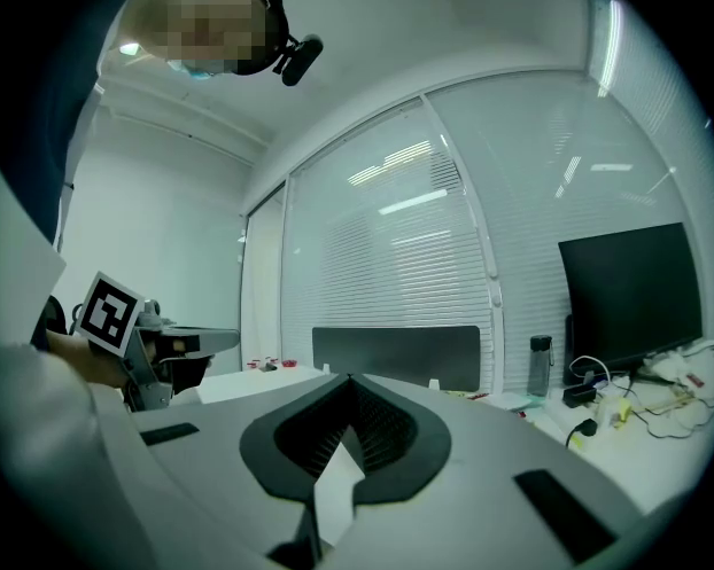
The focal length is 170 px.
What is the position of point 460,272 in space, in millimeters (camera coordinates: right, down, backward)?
(396, -50, -610)

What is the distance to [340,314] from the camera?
2.945ft

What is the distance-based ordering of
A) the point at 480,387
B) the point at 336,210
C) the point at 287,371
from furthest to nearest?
the point at 336,210
the point at 287,371
the point at 480,387

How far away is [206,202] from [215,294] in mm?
1108

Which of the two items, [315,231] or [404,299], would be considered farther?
[315,231]

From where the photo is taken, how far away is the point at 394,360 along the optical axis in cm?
67.1

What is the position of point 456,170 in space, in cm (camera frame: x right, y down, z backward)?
(44.8, -51.9, -64.8)

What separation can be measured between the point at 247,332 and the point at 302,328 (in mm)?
1110

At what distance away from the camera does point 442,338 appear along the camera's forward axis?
58.2 cm

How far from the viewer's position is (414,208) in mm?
744

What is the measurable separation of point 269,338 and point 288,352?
48.7 cm

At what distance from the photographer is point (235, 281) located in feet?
5.93

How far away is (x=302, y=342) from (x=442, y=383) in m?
0.82

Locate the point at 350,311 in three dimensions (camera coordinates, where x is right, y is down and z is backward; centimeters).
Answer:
(-3.2, 13.3, -86.2)

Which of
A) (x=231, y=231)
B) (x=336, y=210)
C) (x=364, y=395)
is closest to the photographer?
(x=364, y=395)

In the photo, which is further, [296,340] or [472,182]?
[296,340]

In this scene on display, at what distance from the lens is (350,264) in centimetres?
90.5

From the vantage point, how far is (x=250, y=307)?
5.574 ft

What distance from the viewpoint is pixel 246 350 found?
5.498ft

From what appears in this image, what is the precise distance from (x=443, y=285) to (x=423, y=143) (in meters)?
0.76

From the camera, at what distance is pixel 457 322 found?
1.938ft

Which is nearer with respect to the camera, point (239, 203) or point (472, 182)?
point (472, 182)

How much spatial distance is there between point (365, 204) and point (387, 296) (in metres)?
0.52
